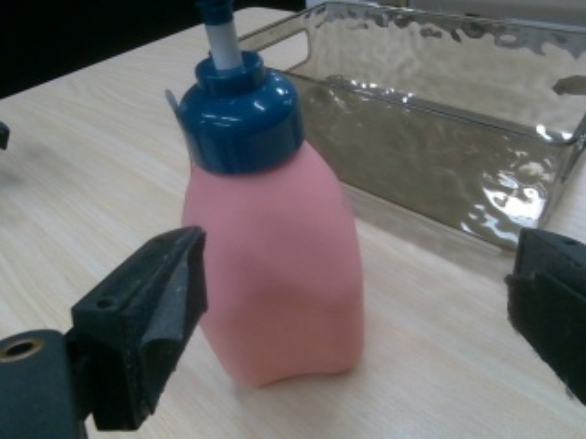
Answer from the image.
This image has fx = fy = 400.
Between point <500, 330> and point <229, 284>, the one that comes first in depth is point <229, 284>.
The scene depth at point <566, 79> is 11 inches.
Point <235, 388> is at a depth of 8 inches.
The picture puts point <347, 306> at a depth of 6 inches.
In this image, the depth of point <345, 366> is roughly 7 inches.
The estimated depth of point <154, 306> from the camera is 3 inches.
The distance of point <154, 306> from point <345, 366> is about 5 inches.
